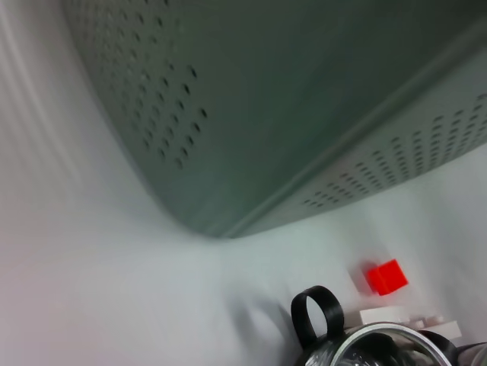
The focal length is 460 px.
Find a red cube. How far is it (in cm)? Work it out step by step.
Position in the image: (386, 276)
Opposite edges: (371, 286), (401, 271)
Apparent span = √((401 - 371)² + (286 - 271)²) = 34 px
Physical span ≈ 1.9 cm
Depth = focal length · physical span / apparent span = 460 · 1.9 / 34 = 25.7 cm
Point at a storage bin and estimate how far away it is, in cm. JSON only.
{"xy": [289, 113], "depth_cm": 13.3}
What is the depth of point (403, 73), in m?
0.110
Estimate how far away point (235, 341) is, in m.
0.232
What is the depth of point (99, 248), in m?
0.227
